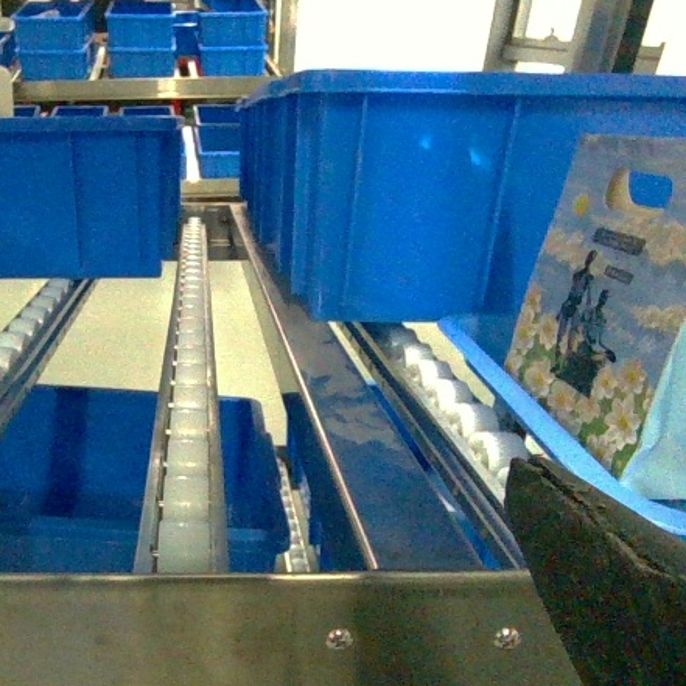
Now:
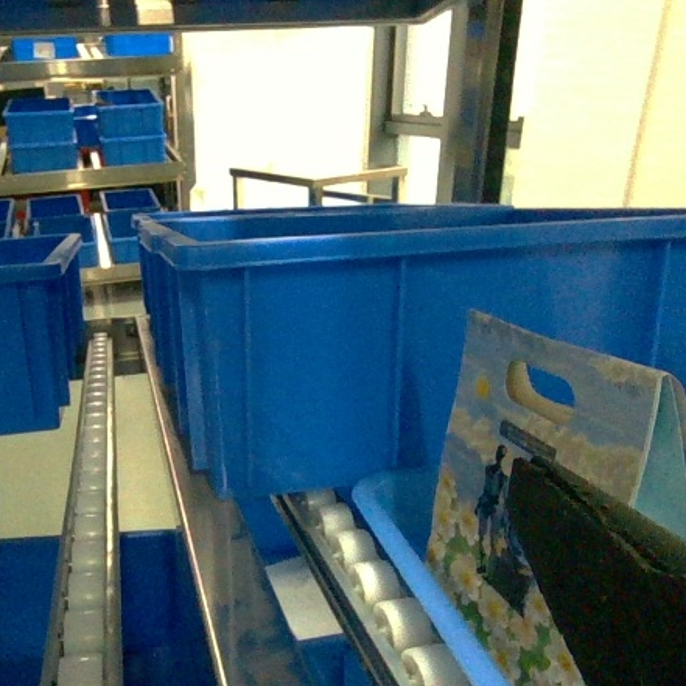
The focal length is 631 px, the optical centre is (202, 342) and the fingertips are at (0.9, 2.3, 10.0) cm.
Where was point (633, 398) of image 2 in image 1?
out of view
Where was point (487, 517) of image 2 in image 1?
[568, 318]
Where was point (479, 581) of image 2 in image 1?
[551, 378]
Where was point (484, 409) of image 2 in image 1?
[580, 224]
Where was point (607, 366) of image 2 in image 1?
out of view
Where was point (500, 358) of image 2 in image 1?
[603, 172]
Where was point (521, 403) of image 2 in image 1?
[618, 209]
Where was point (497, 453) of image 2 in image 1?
[586, 259]
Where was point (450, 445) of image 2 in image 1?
[541, 265]
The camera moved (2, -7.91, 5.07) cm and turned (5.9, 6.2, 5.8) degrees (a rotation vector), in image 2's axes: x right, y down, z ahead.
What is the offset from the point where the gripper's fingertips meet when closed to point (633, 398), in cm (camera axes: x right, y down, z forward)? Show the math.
In image 1: out of view, so can't triangulate
Estimated depth ~ 21.5 cm
Right of the camera ~ 14.9 cm
Down from the camera ~ 1.9 cm
Offset = (right, down, depth) - fingertips = (14.9, 1.9, 21.5) - (0.9, 2.3, 10.0) = (14.0, -0.4, 11.5) cm
Would the fingertips close on that exact spot? no
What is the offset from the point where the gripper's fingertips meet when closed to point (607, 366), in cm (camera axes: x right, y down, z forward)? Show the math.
In image 1: out of view, so can't triangulate
Estimated depth ~ 22.6 cm
Right of the camera ~ 14.7 cm
Down from the camera ~ 0.9 cm
Offset = (right, down, depth) - fingertips = (14.7, 0.9, 22.6) - (0.9, 2.3, 10.0) = (13.8, -1.4, 12.6) cm
Would the fingertips close on that exact spot? no
